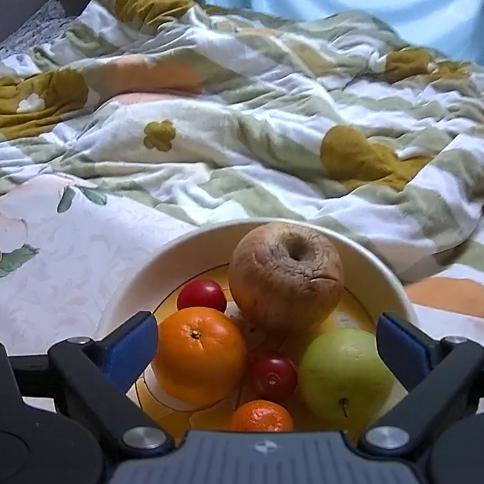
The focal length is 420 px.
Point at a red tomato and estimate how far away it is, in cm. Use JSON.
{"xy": [201, 293], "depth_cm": 25.9}
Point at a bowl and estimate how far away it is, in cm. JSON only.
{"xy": [201, 253], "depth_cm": 29.5}
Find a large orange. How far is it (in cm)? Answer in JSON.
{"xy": [198, 365], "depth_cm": 20.7}
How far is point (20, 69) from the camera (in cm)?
88.6
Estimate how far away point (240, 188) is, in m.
0.651
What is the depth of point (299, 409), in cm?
21.1
